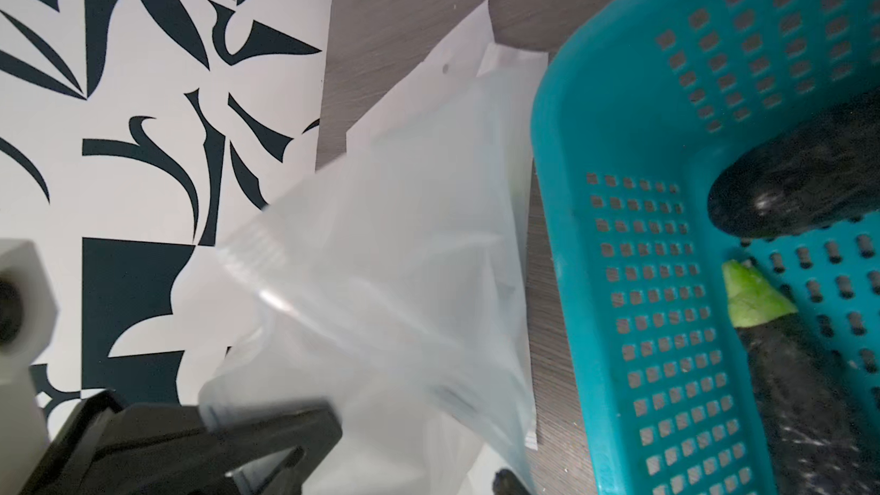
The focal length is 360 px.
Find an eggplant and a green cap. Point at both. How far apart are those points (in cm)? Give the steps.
Eggplant: at (819, 481), depth ≈ 14.0 cm
Green cap: at (758, 303), depth ≈ 16.4 cm
Difference across the image ≈ 6.3 cm
Depth difference = 16.4 - 14.0 = 2.4 cm
Straight-line distance = √(difference across the image² + depth difference²) = √(6.3² + 2.4²) = 6.7 cm
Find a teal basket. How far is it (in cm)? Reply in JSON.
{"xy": [733, 45], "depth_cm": 14.4}
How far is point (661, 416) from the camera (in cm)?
14.9
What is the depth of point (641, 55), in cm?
14.8
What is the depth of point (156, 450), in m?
0.118
